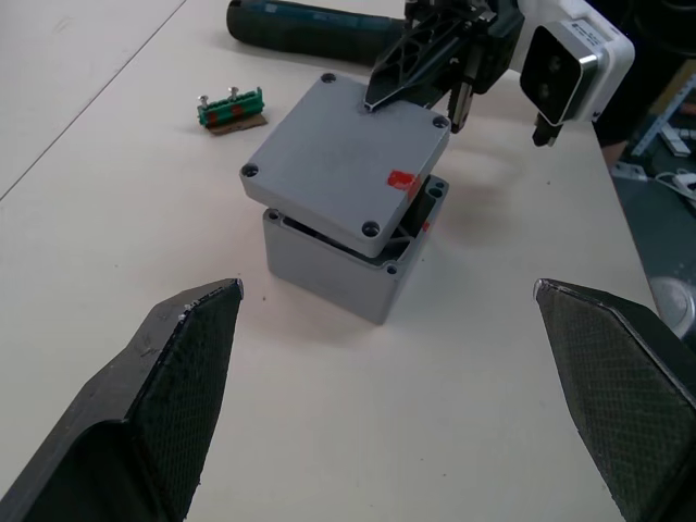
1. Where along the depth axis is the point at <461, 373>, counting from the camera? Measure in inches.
Estimated at 8.3 inches.
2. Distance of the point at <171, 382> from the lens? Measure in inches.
It's about 2.6 inches away.
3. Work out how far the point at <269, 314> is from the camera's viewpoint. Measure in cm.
Around 22.0 centimetres.
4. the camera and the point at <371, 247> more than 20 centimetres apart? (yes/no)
no
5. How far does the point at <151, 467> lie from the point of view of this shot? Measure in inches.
It's roughly 2.4 inches from the lens.
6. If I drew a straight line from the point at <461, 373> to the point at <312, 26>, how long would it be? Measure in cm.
29.9 centimetres or so.
